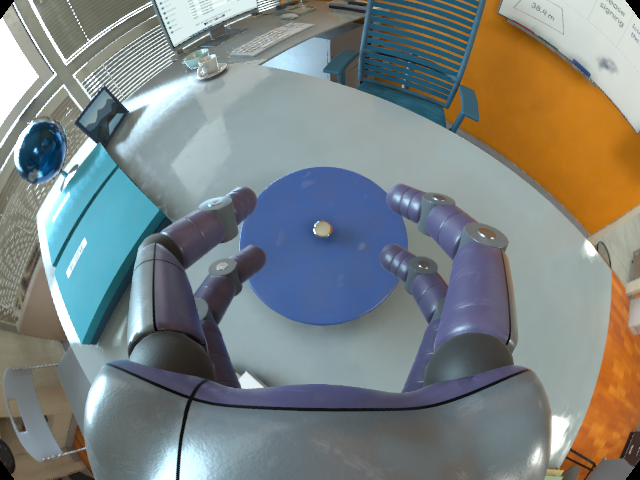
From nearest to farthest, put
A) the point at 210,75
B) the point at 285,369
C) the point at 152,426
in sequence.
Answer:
the point at 152,426 → the point at 285,369 → the point at 210,75

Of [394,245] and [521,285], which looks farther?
[521,285]

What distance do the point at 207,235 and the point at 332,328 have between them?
0.252 metres

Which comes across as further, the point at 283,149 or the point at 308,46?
the point at 308,46

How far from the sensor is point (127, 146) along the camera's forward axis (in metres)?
0.481

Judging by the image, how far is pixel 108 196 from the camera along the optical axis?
0.361 metres

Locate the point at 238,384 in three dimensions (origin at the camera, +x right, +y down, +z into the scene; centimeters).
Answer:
(-3.4, 6.0, 8.1)

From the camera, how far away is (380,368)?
0.284 metres

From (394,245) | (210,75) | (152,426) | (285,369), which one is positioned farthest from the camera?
(210,75)

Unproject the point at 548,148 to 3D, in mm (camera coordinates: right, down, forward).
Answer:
(1525, -611, 940)

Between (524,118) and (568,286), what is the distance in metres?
1.315

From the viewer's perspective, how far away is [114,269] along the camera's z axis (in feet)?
0.983

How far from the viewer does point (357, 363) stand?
28.8 centimetres

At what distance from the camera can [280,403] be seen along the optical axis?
28 mm

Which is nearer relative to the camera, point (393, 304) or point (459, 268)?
point (459, 268)

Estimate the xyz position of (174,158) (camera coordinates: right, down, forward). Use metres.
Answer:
(-0.331, -0.186, 0.440)

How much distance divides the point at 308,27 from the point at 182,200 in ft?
2.985

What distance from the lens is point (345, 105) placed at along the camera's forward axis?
18.78 inches

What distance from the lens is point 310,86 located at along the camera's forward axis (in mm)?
513

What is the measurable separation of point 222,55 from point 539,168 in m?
2.013

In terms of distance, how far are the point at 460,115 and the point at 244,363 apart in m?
1.038

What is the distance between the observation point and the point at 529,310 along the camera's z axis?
0.294 metres

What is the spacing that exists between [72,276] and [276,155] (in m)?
0.523
